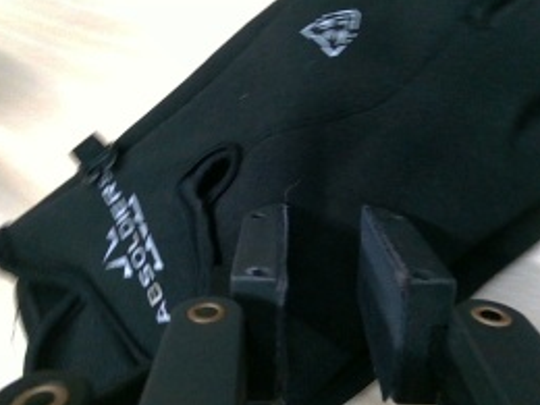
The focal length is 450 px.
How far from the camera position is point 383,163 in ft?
0.317

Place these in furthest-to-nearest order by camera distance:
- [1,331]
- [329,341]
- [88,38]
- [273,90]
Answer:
[88,38], [1,331], [273,90], [329,341]

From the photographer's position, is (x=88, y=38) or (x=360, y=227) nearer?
(x=360, y=227)

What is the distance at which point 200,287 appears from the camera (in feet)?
0.322

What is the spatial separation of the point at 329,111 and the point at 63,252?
8.1 centimetres

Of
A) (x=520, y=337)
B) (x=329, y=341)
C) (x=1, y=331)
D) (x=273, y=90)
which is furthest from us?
(x=1, y=331)

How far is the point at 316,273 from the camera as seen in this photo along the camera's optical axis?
0.095m

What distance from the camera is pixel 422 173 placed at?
95mm

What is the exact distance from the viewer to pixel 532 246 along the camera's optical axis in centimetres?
9.4

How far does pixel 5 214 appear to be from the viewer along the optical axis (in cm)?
17.6

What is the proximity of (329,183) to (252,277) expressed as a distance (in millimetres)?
36

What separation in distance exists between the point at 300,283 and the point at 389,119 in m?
0.040

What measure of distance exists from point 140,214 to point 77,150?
69 millimetres

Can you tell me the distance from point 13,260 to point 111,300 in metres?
0.048

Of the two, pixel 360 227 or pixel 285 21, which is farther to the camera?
pixel 285 21

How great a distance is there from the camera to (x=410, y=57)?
102 mm

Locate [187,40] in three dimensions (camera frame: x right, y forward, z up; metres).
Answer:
(-0.031, 0.175, 0.062)

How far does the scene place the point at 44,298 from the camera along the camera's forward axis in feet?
0.425

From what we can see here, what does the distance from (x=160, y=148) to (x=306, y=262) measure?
0.184 ft

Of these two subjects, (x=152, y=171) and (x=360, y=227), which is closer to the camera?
(x=360, y=227)

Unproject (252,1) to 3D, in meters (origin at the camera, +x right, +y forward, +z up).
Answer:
(-0.007, 0.171, 0.076)

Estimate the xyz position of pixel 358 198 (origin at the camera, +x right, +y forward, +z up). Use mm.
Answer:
(19, 96, 1)

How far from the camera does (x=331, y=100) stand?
0.104 m
